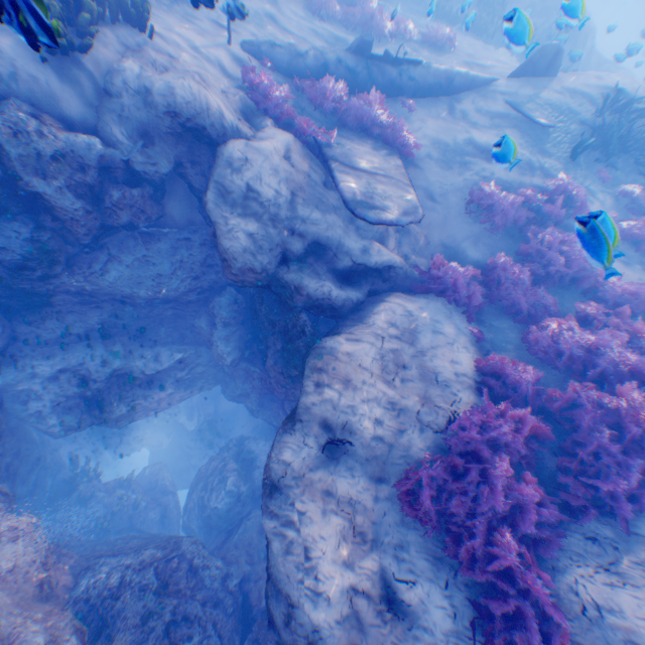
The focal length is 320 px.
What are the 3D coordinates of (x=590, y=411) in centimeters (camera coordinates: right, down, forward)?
(461, 154, 556)

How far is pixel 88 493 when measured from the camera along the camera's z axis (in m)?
10.9

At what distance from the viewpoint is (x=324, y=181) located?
800 cm

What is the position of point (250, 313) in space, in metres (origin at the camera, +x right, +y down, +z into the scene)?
(-2.22, -0.26, 9.93)

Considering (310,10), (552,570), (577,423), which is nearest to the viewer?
(552,570)

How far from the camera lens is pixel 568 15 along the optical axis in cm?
438

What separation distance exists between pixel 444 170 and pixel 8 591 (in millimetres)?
12574

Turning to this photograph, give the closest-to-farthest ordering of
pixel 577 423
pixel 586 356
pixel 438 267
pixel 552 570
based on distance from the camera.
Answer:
pixel 552 570 < pixel 577 423 < pixel 586 356 < pixel 438 267

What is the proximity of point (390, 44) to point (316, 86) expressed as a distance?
565cm

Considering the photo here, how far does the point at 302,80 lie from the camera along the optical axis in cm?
878

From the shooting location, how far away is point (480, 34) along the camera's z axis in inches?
608

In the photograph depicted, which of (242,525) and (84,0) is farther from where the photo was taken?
(242,525)

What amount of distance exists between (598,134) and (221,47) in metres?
11.6

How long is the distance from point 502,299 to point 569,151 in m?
6.12

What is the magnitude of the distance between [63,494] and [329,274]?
1150 centimetres

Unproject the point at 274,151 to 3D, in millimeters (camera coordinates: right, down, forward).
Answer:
(-1040, -3712, 7008)

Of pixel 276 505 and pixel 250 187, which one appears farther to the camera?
pixel 250 187

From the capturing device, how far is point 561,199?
899 centimetres

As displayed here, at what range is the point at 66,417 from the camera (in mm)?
8742

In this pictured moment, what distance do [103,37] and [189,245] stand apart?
4.15 metres

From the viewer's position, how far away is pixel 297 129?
7980 mm

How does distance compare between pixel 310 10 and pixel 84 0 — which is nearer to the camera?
pixel 84 0

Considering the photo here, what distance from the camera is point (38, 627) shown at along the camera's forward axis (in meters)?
4.74
